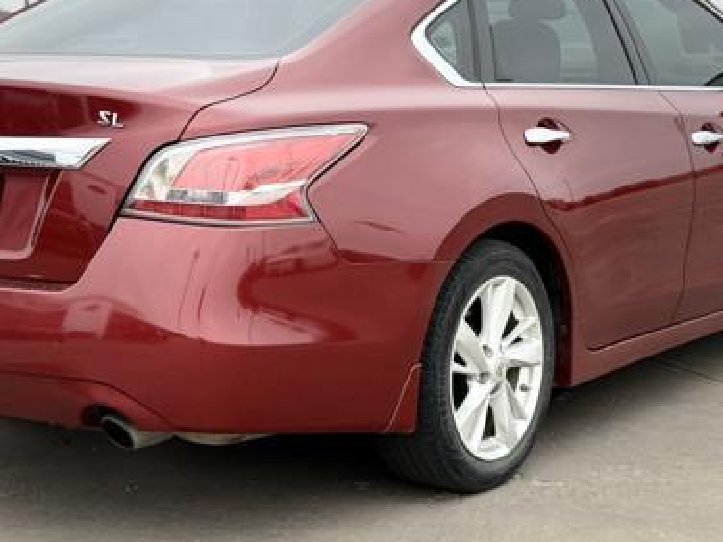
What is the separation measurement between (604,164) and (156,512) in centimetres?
169

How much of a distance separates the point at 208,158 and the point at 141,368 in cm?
51

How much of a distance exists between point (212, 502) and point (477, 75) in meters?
1.40

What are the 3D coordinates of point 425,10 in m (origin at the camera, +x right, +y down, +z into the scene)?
(0.18, -0.72, 4.34)

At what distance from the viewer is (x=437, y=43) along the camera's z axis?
4360mm

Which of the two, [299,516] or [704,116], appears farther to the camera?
[704,116]

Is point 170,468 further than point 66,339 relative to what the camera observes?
Yes

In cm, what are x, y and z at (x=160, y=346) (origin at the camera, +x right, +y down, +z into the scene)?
(-46, 18, 363)

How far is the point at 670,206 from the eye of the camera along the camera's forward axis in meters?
5.07

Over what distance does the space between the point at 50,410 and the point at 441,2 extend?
159cm

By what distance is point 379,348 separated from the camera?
393cm

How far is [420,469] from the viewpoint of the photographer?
4287mm

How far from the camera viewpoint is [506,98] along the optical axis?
4442mm

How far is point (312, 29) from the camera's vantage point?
4160mm

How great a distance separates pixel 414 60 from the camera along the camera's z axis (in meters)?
4.24

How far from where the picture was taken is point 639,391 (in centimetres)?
566

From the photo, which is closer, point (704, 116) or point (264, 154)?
point (264, 154)

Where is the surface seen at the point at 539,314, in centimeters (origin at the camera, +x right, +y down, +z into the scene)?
(51, 12, 452)

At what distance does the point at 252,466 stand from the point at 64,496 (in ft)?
1.95

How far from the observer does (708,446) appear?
494 centimetres

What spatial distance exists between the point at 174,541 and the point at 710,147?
239 centimetres
